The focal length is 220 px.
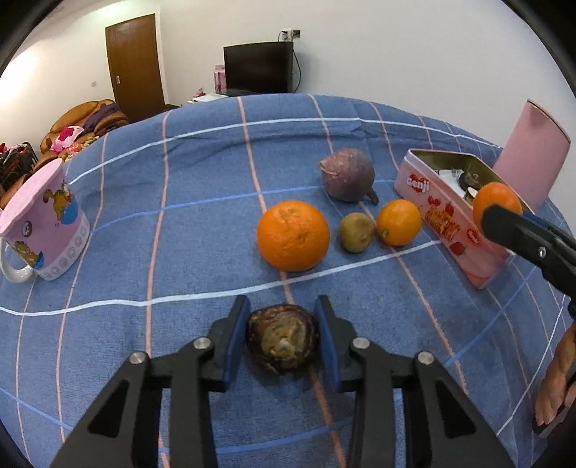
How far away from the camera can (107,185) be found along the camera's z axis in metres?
0.189

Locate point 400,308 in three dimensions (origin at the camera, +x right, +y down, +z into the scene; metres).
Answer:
(0.078, 0.041, 0.127)

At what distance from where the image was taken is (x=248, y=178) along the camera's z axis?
0.205 metres

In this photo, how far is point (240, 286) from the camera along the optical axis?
135 mm

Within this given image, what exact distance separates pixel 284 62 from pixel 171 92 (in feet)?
9.719

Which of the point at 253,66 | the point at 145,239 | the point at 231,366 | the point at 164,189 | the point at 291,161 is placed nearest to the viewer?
the point at 231,366

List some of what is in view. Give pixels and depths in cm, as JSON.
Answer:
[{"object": "brown fruit", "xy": [283, 338], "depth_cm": 9.2}]

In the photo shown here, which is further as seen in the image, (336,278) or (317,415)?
(336,278)

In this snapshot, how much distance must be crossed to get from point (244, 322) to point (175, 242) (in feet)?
0.294

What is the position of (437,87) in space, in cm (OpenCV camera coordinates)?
(76.4, -78.2, 65.9)

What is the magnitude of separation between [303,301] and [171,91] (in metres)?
4.177

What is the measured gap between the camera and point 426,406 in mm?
42

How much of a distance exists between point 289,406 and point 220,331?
5.4 centimetres

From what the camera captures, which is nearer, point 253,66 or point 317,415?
point 317,415

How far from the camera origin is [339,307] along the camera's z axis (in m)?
0.128

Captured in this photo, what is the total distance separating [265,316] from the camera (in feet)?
0.337

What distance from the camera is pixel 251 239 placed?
159 mm

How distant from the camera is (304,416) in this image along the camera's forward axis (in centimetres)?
8.6
